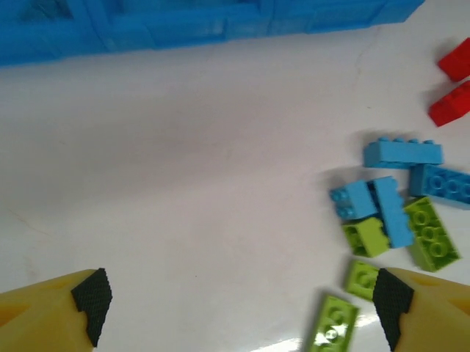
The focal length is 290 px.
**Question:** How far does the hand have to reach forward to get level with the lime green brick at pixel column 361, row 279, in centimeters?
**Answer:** 12.7 centimetres.

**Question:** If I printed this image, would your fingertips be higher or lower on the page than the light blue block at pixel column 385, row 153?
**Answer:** Lower.

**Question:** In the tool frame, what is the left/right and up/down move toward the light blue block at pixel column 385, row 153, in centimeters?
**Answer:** 13.7 centimetres to the right, then 2.5 centimetres down.

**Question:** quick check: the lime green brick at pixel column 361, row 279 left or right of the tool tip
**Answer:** Right.

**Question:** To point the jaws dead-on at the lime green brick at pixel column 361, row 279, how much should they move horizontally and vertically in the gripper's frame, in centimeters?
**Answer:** 11.3 centimetres to the right, then 12.7 centimetres down.

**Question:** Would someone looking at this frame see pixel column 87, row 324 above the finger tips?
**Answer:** No.

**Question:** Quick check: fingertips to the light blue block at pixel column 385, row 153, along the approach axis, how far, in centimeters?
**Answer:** 18.1 centimetres.

